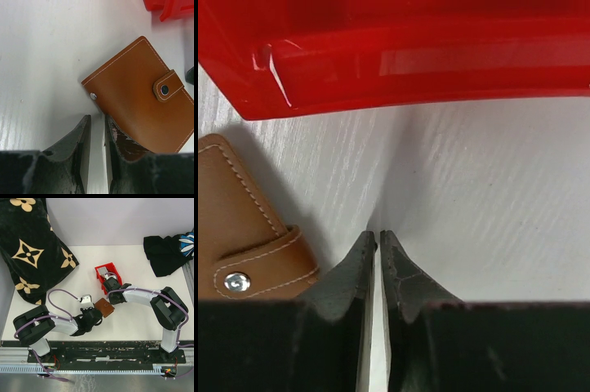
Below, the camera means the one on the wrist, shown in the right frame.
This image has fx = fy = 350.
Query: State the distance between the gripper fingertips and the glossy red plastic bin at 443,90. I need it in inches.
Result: 2.8
